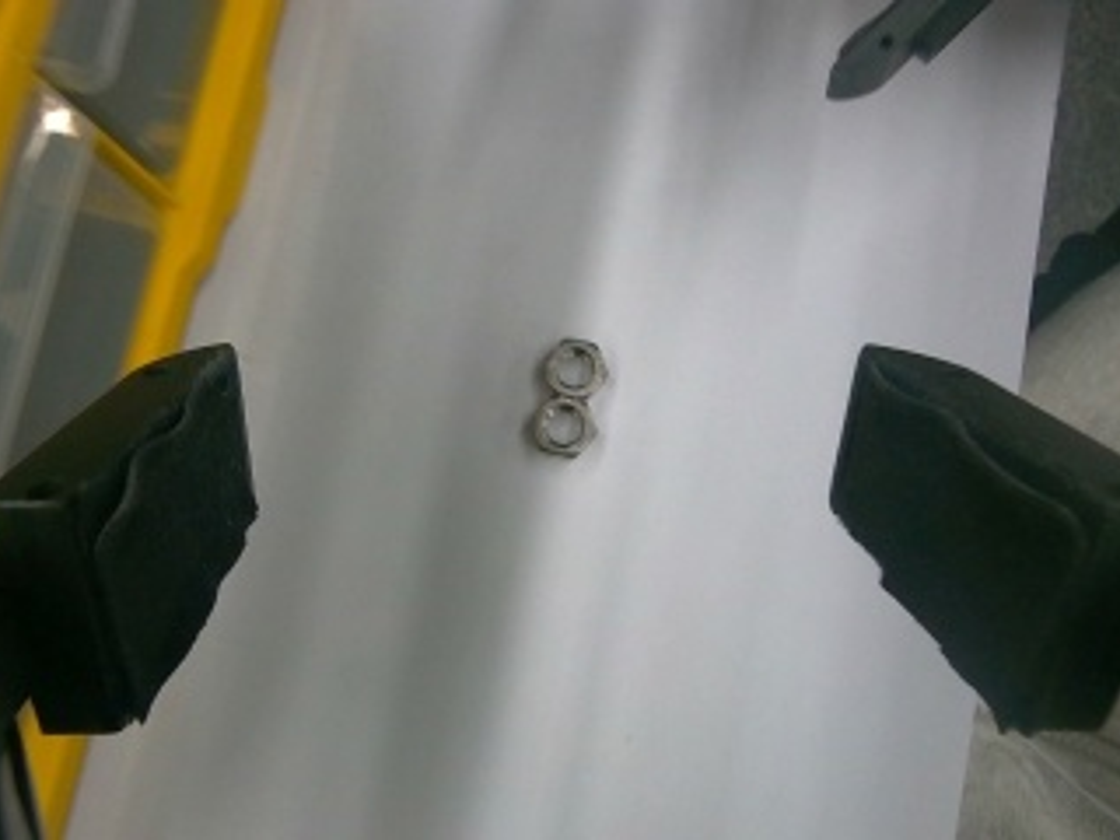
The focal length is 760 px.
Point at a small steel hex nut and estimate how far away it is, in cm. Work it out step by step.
Location: (579, 355)
Endpoints: (547, 369), (607, 369)
Apparent size = 607 − 547 = 60 px
Real size ≈ 2.1 cm
Distance from the camera = focal length × real size / apparent size = 760 × 2.1 / 60 = 26.6 cm
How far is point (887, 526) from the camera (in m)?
0.089
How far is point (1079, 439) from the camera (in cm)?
7.4
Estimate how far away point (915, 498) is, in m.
0.084
